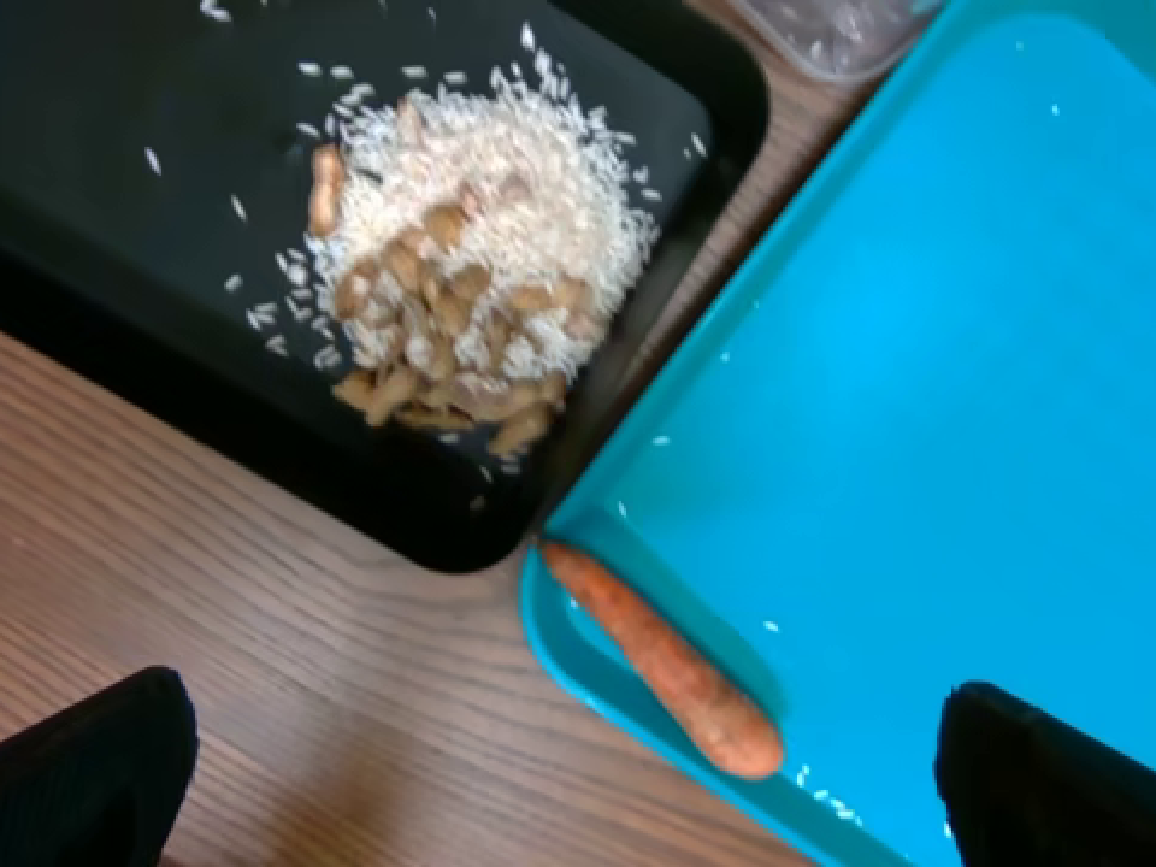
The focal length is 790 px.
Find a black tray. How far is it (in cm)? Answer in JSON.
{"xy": [71, 83], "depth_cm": 26.0}
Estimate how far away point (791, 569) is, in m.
0.294
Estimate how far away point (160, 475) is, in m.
0.293
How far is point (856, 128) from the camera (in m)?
0.244
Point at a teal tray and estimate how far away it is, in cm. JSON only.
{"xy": [964, 468], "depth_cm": 28.4}
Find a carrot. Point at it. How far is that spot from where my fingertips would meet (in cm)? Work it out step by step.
Where the fingertips would meet: at (560, 711), depth ~ 9.5 cm
Carrot: at (718, 714), depth ~ 27.8 cm
Ahead = object depth - fingertip depth = 27.8 - 9.5 = 18.3 cm
Right of the fingertips ~ 5.5 cm
Down from the fingertips ~ 6.6 cm
Distance = sqrt(ahead**2 + right**2 + down**2) = sqrt(18.3**2 + 5.5**2 + 6.6**2) = 20.2 cm
